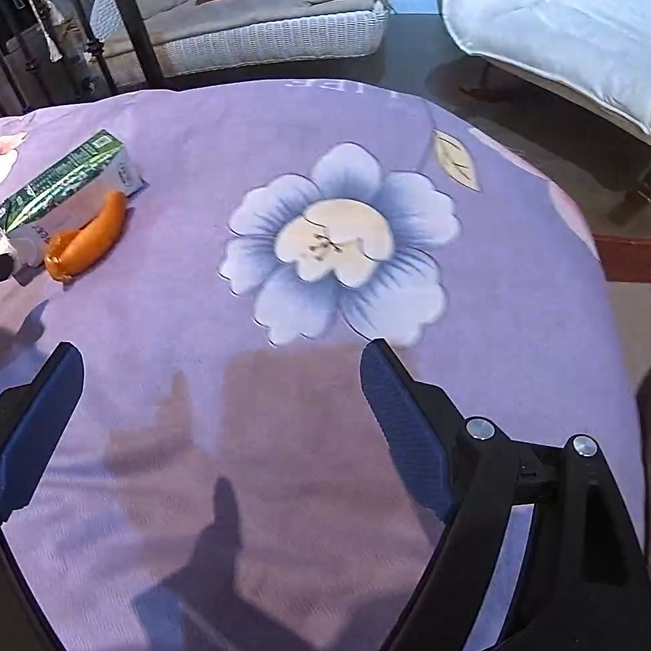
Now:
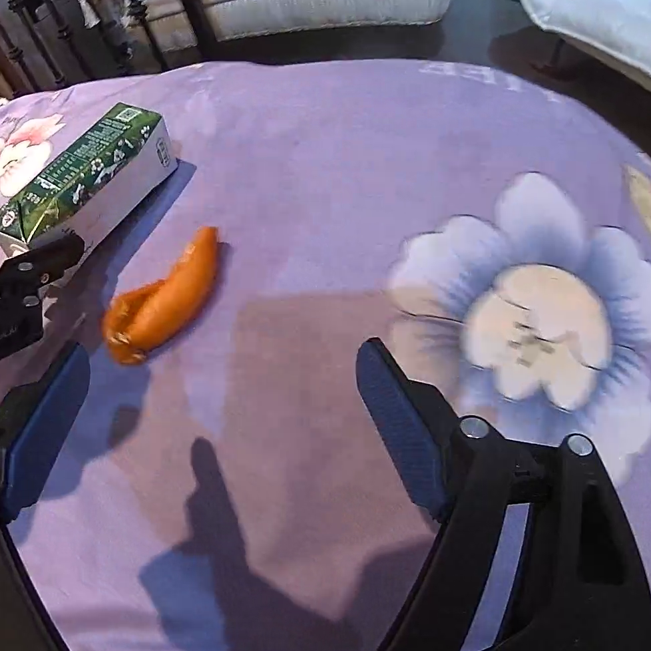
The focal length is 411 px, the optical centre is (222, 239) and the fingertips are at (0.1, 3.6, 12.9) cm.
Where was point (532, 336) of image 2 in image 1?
[326, 242]
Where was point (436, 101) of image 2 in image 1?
[290, 105]
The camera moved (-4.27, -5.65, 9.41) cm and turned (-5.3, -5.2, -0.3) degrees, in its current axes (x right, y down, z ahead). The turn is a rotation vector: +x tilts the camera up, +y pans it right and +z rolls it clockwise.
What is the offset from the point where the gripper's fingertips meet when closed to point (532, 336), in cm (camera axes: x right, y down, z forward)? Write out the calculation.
Same point in image 1: (326, 242)
Lens distortion: too large to triangulate
Estimated depth ≈ 12.3 cm
Right of the camera ≈ 12.1 cm
Down from the camera ≈ 3.8 cm
From the fingertips = (right, down, depth) - fingertips = (12.1, 3.8, 12.3) - (0.1, 3.6, 12.9) = (12.0, 0.2, -0.6) cm
Would the fingertips close on that exact spot? no
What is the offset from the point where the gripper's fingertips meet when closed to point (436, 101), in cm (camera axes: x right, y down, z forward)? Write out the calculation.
Same point in image 1: (290, 105)
Lens distortion: too large to triangulate
Estimated depth ≈ 20.7 cm
Right of the camera ≈ 12.5 cm
Down from the camera ≈ -8.1 cm
From the fingertips = (right, down, depth) - fingertips = (12.5, -8.1, 20.7) - (0.1, 3.6, 12.9) = (12.4, -11.7, 7.8) cm
Would the fingertips close on that exact spot? no
